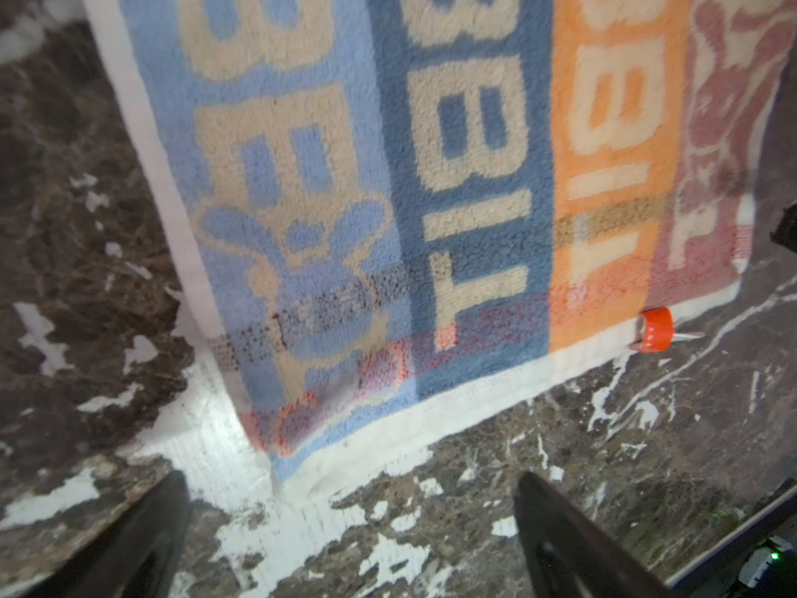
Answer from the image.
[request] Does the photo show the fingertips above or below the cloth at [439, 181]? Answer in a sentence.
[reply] The fingertips appear below the cloth at [439, 181] in the photo.
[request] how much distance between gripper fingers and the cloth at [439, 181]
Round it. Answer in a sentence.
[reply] The separation between the fingertips and the cloth measures 10 cm.
